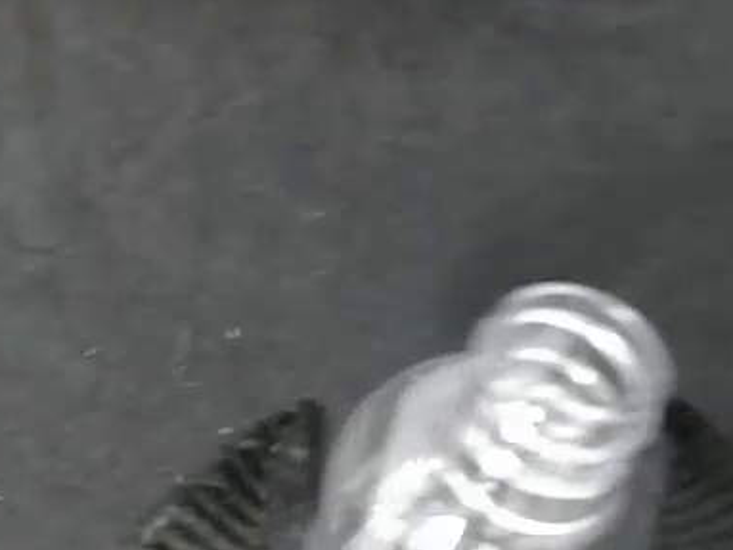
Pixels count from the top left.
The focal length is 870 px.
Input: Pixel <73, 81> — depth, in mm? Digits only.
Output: 135
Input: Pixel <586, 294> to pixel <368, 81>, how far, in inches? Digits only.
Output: 1.9
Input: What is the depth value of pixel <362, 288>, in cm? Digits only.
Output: 14.4
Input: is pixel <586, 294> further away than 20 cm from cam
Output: No
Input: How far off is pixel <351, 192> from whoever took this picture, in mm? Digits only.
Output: 137
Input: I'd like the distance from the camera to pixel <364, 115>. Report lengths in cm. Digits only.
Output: 13.1
